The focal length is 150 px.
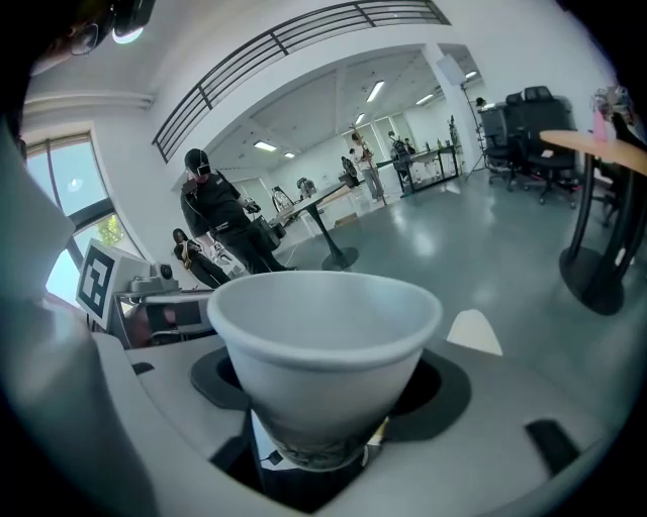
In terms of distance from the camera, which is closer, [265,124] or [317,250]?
[317,250]

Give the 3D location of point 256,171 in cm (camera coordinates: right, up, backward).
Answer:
(-289.9, 362.7, -559.9)

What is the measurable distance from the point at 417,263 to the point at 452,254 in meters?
0.270

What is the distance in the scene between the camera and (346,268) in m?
1.431

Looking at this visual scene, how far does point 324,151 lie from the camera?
5774 millimetres

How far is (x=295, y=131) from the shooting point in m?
3.754

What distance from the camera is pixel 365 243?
63.93 inches

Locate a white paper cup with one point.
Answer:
[324,347]

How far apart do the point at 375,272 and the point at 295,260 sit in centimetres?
130.1

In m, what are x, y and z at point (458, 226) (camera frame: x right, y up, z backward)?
(1.176, 0.275, -1.094)

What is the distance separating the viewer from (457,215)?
1.202 metres

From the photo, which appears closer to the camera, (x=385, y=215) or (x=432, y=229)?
(x=432, y=229)

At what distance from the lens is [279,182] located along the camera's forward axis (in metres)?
6.280

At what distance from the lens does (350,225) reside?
2.259 meters

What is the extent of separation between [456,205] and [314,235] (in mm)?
2100

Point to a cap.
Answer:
[196,159]

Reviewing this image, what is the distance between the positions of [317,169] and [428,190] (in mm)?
5351

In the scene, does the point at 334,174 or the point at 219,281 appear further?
the point at 334,174

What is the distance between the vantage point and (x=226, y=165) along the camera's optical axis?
3616 millimetres
